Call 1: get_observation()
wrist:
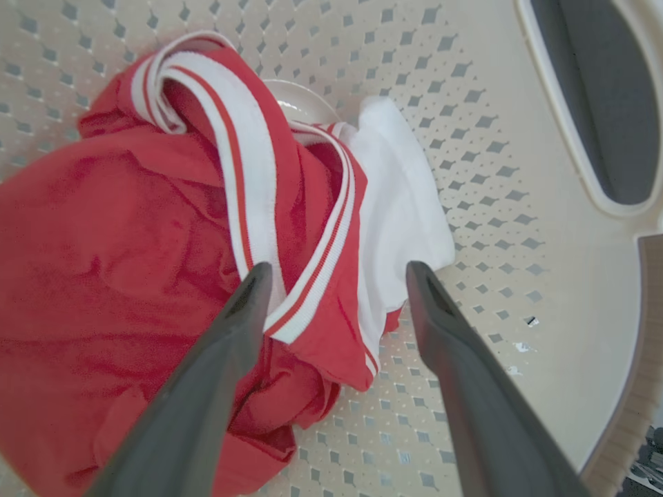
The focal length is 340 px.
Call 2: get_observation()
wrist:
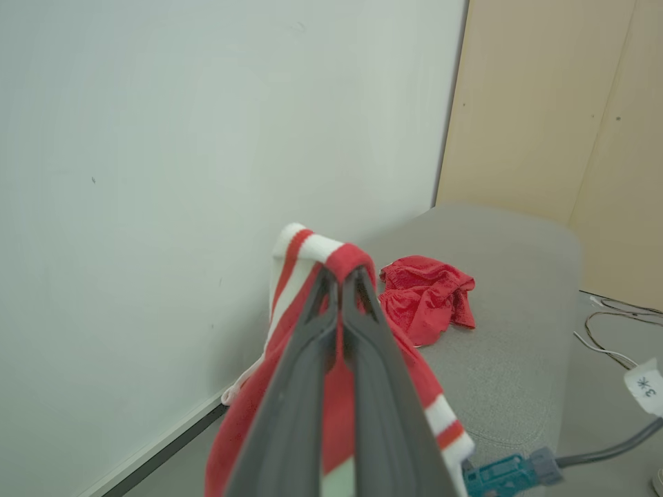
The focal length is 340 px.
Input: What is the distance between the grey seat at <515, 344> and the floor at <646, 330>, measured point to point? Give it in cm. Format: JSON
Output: {"value_cm": 100.5}
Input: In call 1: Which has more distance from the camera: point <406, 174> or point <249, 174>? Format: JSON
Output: {"value": "point <406, 174>"}
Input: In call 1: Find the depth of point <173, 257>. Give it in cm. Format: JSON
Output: {"value_cm": 16.5}
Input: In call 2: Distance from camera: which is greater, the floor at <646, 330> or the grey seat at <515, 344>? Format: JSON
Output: {"value": "floor"}
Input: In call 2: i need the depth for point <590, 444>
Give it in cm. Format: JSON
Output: {"value_cm": 73.9}
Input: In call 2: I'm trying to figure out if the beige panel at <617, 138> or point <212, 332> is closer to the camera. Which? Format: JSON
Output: {"value": "point <212, 332>"}
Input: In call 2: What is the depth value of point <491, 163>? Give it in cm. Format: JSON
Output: {"value_cm": 148.9}
